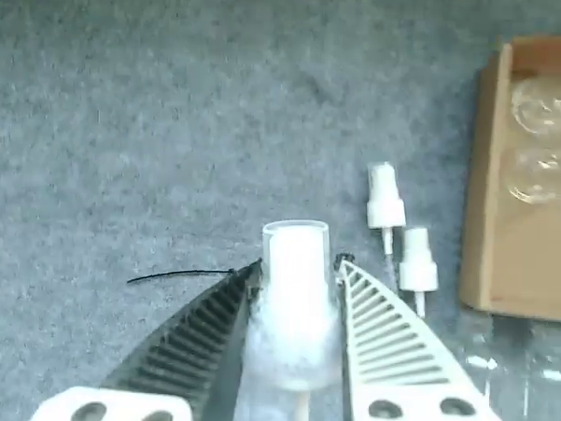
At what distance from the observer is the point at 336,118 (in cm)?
27.5

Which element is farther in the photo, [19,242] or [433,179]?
[19,242]

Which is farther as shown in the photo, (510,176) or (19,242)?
(19,242)

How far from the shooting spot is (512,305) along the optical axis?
229 mm

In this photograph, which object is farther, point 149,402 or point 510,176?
point 510,176

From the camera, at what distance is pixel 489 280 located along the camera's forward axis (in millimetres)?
225

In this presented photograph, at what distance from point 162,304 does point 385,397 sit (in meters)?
0.242

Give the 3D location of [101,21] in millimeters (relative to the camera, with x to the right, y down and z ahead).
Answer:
(-125, -131, 295)

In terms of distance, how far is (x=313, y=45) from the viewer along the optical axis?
0.907 feet

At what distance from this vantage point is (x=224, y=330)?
0.105 m

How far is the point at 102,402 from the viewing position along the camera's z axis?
75mm

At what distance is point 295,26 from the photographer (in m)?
0.278

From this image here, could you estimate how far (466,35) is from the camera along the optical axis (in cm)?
26.4

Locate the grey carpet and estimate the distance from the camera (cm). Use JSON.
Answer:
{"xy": [121, 102], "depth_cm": 29.4}

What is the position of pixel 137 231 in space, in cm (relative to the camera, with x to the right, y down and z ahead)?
(-9.9, 1.5, 29.3)

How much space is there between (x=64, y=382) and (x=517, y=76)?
14.31 inches

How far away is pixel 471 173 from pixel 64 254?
0.912 ft
